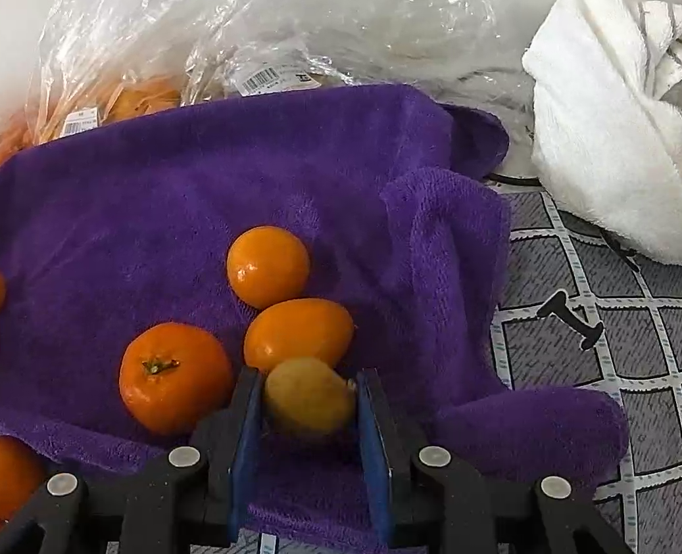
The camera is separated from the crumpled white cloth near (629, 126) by 13.6 cm.
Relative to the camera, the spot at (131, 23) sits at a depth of 26.5 cm.
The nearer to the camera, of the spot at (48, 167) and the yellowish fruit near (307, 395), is the yellowish fruit near (307, 395).
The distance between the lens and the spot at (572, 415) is 9.4 cm.
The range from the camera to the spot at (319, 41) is 24.4 cm.
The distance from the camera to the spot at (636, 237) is 14.7 cm.
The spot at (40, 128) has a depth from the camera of 29.2 cm.
